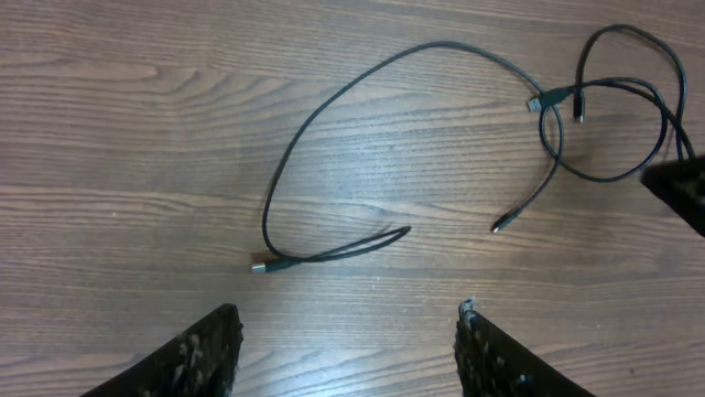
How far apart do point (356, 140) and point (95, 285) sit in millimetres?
296

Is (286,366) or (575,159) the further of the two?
(575,159)

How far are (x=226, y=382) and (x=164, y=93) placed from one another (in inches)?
13.36

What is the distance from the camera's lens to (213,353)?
0.256 feet

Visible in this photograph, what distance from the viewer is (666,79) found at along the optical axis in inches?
17.29

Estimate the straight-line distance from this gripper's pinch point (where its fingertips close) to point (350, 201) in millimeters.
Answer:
288

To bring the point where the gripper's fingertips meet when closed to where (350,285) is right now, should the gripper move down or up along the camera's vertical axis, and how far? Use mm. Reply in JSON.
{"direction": "down", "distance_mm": 59}

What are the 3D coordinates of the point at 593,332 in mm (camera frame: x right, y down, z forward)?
(295, 164, 435)

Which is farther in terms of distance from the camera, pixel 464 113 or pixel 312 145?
pixel 464 113

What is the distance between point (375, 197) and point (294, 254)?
10.4cm

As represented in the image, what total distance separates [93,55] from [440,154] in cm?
36.0

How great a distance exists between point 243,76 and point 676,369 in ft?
2.09

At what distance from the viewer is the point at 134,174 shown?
347mm

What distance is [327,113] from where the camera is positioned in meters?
0.38

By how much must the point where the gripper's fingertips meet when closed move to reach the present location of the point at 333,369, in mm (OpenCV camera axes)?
(-21, 151, 291)

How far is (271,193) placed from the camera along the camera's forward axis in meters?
0.37

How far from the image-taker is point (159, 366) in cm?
6.3

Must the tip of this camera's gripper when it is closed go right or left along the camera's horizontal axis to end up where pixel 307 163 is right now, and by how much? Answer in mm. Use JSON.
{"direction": "left", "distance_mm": 47}

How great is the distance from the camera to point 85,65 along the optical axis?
337mm

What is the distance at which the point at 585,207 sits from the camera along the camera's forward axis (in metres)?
0.43

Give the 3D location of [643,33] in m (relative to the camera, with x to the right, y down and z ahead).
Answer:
(0.352, -0.200, 0.429)

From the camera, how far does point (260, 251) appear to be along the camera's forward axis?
36.9 cm

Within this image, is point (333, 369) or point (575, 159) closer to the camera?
point (333, 369)

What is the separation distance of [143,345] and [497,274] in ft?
1.26

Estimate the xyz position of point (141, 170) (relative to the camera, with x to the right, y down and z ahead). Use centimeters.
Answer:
(-20.8, -2.8, 34.8)
